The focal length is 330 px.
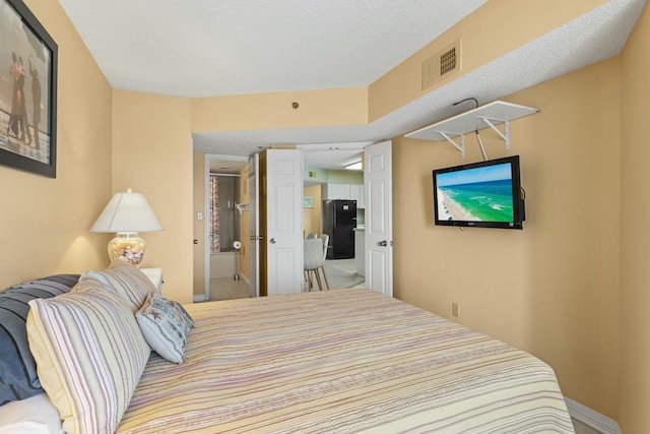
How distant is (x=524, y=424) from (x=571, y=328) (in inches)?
49.4

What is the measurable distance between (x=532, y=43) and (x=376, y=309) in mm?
1729

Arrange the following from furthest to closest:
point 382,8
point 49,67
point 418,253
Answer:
1. point 418,253
2. point 382,8
3. point 49,67

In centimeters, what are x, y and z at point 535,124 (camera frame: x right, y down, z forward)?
(148, -65, 232)

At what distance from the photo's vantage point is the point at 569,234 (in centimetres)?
211

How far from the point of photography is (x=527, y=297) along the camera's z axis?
2.39m

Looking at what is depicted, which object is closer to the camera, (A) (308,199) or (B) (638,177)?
(B) (638,177)

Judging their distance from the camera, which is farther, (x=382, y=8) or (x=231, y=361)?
(x=382, y=8)

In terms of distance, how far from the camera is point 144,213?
2.52 m

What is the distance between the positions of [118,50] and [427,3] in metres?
2.23

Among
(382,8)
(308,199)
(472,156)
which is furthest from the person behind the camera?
(308,199)

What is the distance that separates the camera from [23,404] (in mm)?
815

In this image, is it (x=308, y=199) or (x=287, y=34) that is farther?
(x=308, y=199)

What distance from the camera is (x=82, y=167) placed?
2.31 metres

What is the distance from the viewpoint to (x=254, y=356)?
4.54ft

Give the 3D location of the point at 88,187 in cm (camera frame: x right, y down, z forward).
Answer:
(-175, -22, 244)

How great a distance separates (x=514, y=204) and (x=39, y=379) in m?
2.50

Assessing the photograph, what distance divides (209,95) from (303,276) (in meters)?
2.34

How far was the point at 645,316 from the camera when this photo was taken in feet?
4.58

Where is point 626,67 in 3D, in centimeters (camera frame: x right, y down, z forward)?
(159, -79, 174)

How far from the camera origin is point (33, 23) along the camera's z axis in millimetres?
1540

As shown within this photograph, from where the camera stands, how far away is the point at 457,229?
121 inches

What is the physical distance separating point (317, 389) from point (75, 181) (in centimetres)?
209
